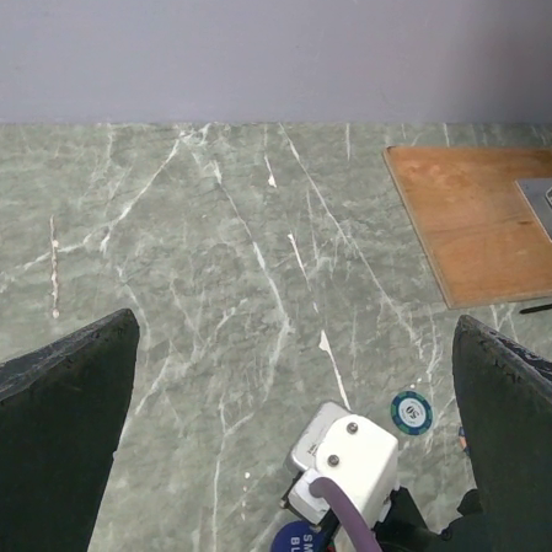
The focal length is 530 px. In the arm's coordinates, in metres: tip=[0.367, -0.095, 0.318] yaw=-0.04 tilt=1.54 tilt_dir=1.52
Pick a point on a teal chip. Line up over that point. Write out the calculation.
Teal chip: at (410, 407)
Where the gripper would land: (188, 529)
Offset right in the picture ≈ 0.181 m
Offset up in the picture ≈ 0.111 m
Picture right, in the arm's axes = (cos(yaw), sin(yaw)) = (cos(-0.04), sin(-0.04)) = (0.999, -0.040)
Picture up, in the arm's axes = (-sin(yaw), cos(yaw)) = (0.040, 0.999)
Move = offset right × picture right + offset up × picture up = 0.181 × (0.999, -0.040) + 0.111 × (0.040, 0.999) = (0.185, 0.104) m
Goal = tip + move = (0.367, -0.095) + (0.185, 0.104) = (0.552, 0.009) m
Distance to move = √(0.185² + 0.104²) = 0.212 m
Lined up before the move (within 0.02 m)? 0.212 ≥ 0.02, so no
